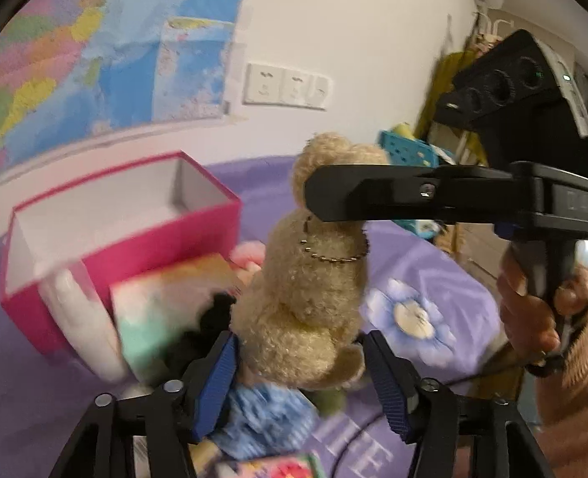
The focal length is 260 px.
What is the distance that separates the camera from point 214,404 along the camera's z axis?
7.2 cm

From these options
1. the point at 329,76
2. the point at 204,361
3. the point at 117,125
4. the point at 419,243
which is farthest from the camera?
the point at 329,76

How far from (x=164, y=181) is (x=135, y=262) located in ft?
0.66

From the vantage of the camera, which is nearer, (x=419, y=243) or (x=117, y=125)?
(x=117, y=125)

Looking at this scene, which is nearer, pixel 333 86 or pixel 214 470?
pixel 214 470

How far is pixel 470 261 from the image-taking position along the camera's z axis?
143.7 centimetres

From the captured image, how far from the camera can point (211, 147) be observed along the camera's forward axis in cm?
45.6

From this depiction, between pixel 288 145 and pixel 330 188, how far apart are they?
557mm

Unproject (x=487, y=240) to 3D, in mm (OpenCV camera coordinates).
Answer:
(1288, -31, 1368)

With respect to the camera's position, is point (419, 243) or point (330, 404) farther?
point (419, 243)

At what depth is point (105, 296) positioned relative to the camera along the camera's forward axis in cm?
19.9

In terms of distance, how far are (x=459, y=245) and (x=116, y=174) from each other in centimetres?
139.1

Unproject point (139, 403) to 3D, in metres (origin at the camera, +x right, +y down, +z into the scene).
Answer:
(-0.052, 0.052, 0.060)

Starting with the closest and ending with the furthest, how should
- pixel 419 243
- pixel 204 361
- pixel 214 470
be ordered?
pixel 204 361 → pixel 214 470 → pixel 419 243

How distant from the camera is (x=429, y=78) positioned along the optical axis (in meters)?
0.88

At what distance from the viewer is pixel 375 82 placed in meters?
0.67

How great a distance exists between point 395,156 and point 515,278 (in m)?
0.84

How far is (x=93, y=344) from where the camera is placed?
0.14m

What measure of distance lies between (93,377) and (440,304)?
0.46m

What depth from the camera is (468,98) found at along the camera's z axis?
117 mm

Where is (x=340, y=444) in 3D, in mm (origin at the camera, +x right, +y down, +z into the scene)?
(39, 175, 166)

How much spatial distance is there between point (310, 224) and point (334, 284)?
24mm

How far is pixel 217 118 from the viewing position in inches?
16.89
